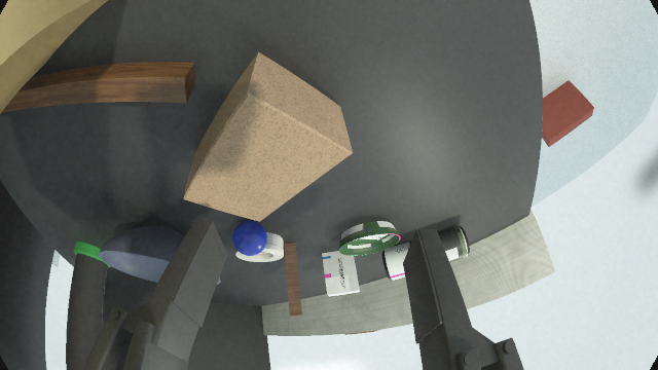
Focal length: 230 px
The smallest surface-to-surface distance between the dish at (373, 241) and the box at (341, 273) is 18 millimeters.
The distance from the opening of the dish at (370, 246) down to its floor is 13 millimeters.
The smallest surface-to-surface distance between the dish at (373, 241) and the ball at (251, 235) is 88 millimeters.
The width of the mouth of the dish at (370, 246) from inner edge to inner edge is 74 millimeters.
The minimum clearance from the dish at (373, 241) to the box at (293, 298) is 51 millimeters.
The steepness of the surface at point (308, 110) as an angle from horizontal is 90 degrees.
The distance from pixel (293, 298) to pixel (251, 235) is 98 millimeters.
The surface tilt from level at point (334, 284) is 90 degrees.
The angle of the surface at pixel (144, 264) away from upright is 39 degrees.
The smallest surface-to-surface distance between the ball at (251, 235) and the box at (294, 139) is 59 millimeters.
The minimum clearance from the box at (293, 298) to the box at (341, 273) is 38 millimeters.
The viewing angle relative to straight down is 57 degrees.
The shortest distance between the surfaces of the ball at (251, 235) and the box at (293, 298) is 53 millimeters.
